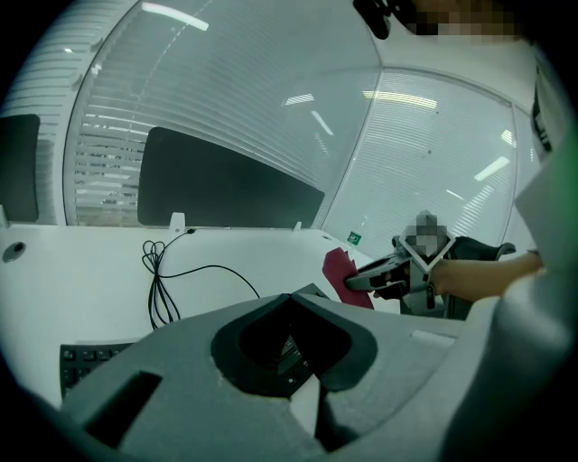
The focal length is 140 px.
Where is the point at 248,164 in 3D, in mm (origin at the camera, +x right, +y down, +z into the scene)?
(-126, -198, 390)

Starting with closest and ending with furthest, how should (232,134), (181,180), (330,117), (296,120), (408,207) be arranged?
(181,180) → (232,134) → (296,120) → (330,117) → (408,207)

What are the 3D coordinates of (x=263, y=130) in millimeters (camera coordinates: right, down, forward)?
(-90, -335, 401)

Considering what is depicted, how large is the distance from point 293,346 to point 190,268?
0.781ft

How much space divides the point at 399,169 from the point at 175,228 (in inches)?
45.87

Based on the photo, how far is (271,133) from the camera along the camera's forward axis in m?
0.426

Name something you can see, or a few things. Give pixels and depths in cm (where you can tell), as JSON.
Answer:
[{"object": "cloth", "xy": [341, 272], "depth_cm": 25.1}, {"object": "keyboard", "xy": [89, 356]}]

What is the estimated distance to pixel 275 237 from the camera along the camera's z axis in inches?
21.63

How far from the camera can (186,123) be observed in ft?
0.804

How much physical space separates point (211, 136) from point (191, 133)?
0.058 metres

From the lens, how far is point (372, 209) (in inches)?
32.44

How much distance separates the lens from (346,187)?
3.059 ft

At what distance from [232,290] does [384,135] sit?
1214 millimetres

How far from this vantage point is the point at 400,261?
17.4 cm

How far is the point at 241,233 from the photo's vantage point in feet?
1.537

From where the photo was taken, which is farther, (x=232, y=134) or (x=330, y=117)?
(x=330, y=117)

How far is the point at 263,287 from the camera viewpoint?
0.276 m

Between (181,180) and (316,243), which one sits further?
(316,243)
